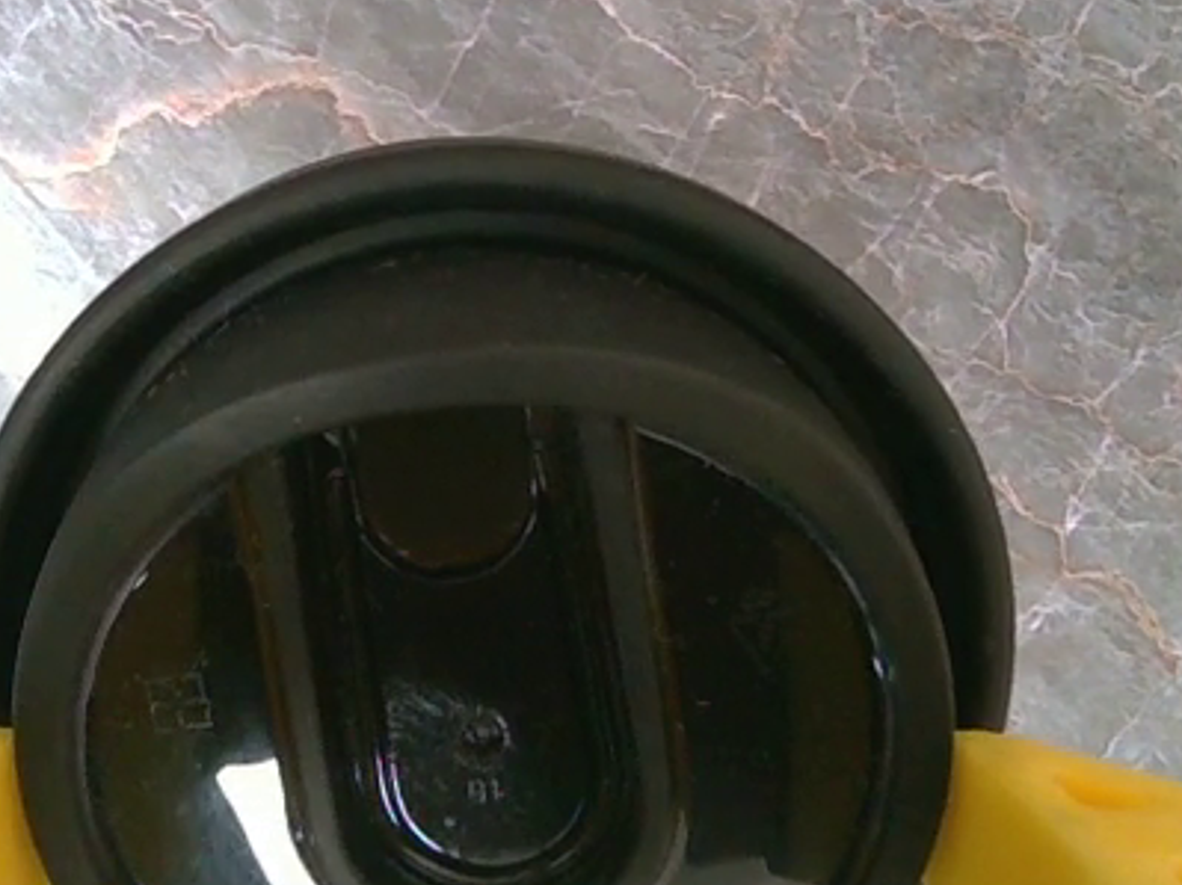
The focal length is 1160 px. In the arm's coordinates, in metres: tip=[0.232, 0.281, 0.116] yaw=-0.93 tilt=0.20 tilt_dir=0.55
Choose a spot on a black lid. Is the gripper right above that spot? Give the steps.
Black lid: pixel (478, 673)
Going straight down, the gripper lands at: (490, 786)
Offset right in the picture: about -0.001 m
Offset up in the picture: about 0.010 m
Picture right, in the arm's axes = (cos(yaw), sin(yaw)) = (cos(-0.93), sin(-0.93)) = (0.598, -0.802)
Picture up, in the arm's axes = (-sin(yaw), cos(yaw)) = (0.802, 0.598)
Move = offset right * picture right + offset up * picture up = -0.001 * (0.598, -0.802) + 0.010 * (0.802, 0.598) = (0.007, 0.007) m
Target = tip + move = (0.232, 0.281) + (0.007, 0.007) = (0.239, 0.288) m
Distance to move = sqrt(0.007^2 + 0.007^2) = 0.010 m
Lined up (within 0.02 m)? 0.010 < 0.02, so yes
